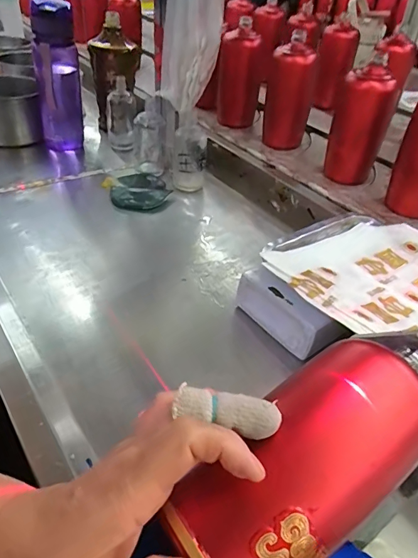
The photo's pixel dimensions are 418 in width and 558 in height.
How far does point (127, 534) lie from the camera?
0.183 m

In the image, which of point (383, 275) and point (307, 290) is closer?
point (307, 290)

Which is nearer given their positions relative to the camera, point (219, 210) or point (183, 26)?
point (183, 26)

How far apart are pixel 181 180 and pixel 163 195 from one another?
50 mm

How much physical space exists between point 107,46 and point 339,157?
0.458 meters

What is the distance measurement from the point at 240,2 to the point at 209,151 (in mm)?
601

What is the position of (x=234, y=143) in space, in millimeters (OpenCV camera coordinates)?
(47, -248, 764)

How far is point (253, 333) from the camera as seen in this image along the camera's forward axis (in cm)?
46.3

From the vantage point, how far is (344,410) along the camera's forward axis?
24.5 cm

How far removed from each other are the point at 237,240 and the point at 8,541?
459 millimetres

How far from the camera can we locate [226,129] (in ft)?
2.657

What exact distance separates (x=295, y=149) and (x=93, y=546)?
0.744 m

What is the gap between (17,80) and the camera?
0.780 metres

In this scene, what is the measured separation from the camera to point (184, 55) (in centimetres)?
56.3

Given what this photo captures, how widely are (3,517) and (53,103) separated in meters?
0.675

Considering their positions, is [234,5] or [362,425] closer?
[362,425]

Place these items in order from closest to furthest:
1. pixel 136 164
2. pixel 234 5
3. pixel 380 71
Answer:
pixel 380 71 < pixel 136 164 < pixel 234 5

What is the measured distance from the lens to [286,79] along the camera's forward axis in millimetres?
705

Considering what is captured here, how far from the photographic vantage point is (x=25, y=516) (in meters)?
0.202

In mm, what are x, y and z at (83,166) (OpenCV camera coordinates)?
(-226, -202, 746)

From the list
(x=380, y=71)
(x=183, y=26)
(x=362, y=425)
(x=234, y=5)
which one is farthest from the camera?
(x=234, y=5)

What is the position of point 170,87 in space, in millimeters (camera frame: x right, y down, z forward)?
(-52, -260, 565)

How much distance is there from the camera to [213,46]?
609 mm
